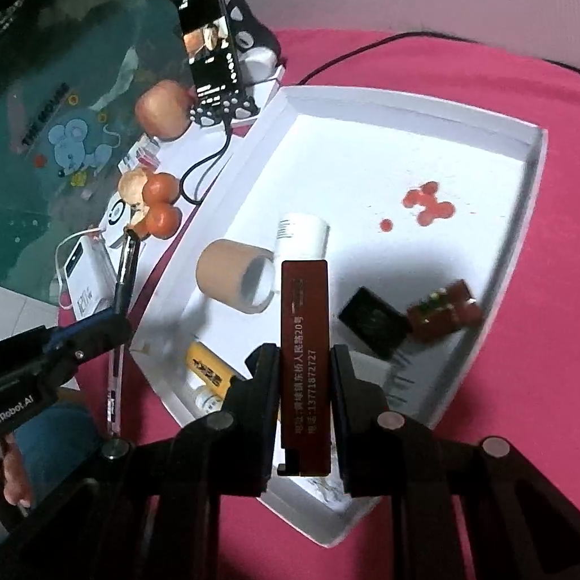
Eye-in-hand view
Determine the distance from the yellow tube @ (x=212, y=370) to the flat dark red comb-like bar @ (x=303, y=333). [centimetres] Round it. Digits only.
19
For my depth test, please say which of the flat dark red comb-like bar @ (x=303, y=333) and the yellow tube @ (x=212, y=370) is the farther object.
yellow tube
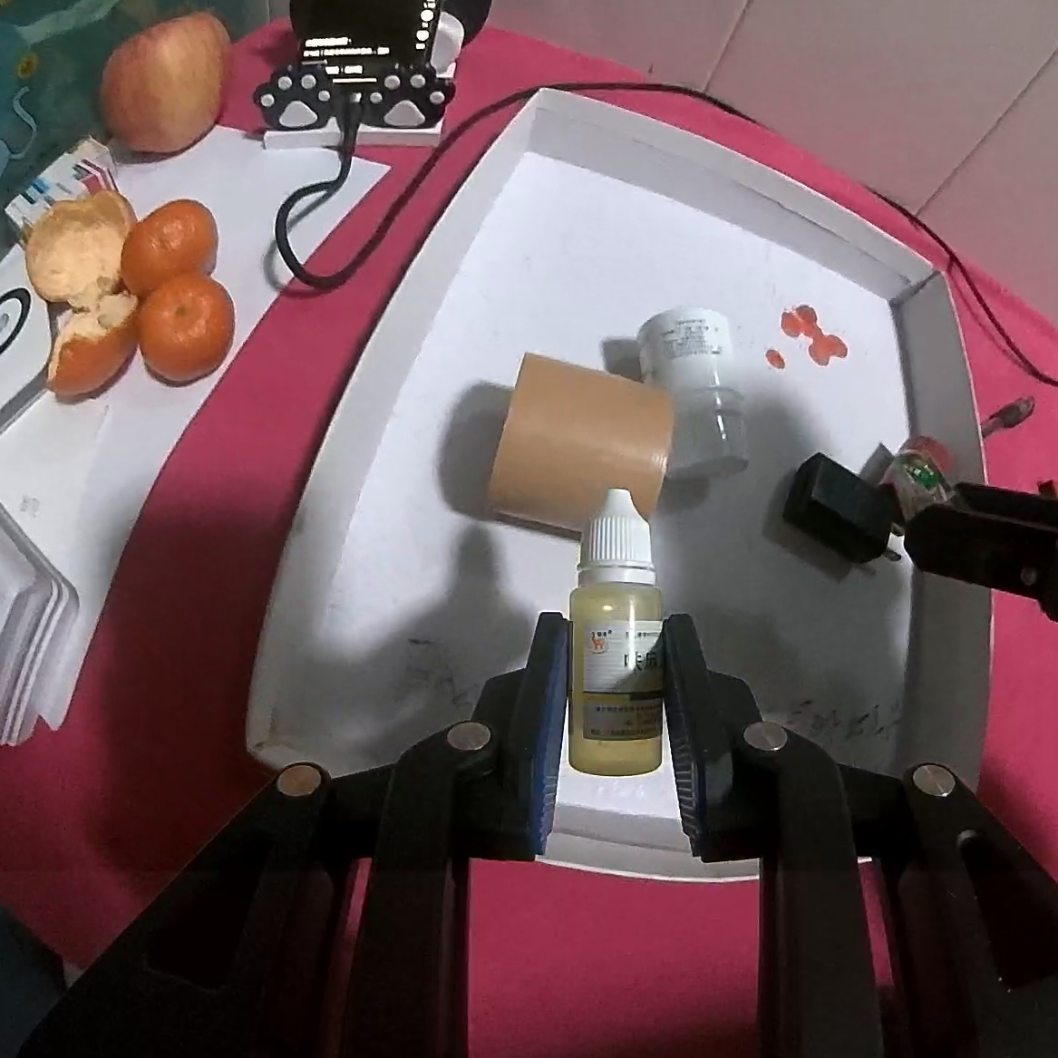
Determine the distance from the white tray @ (x=473, y=207) to the dropper bottle @ (x=616, y=644). [centimetres] Round it. Digits only.
19
For my depth test, please say which of the white tray @ (x=473, y=207) and the dropper bottle @ (x=616, y=644) is the farther object.
white tray
